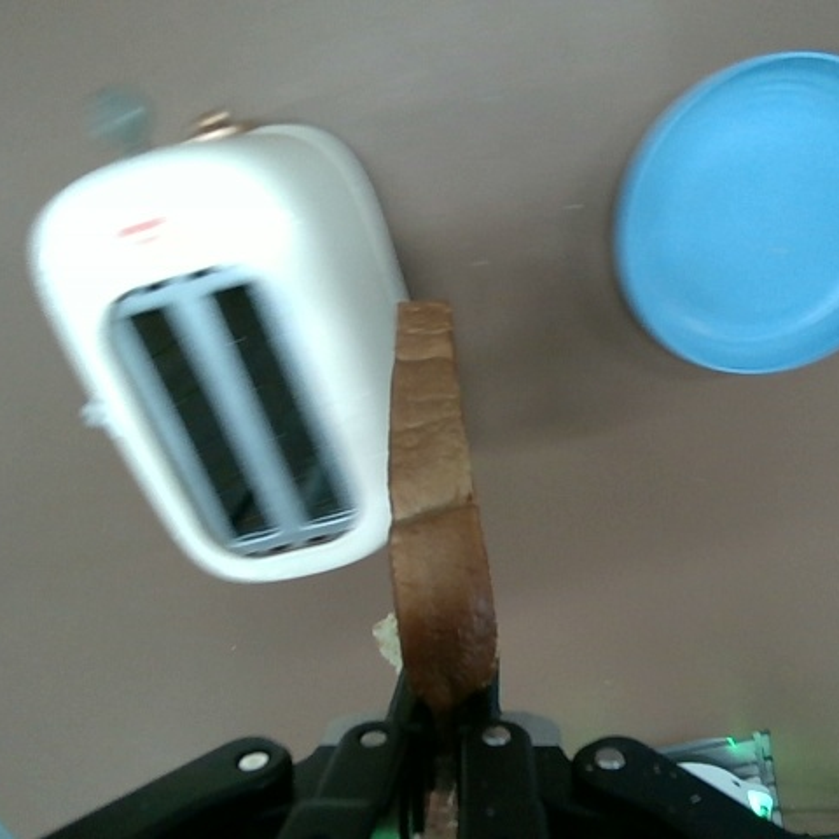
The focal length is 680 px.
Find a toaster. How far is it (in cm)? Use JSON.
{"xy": [189, 261], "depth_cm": 29.5}
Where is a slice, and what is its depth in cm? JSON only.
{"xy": [437, 509], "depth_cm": 14.5}
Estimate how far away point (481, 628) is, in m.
0.14
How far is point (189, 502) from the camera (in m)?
0.35
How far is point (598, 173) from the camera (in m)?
0.44
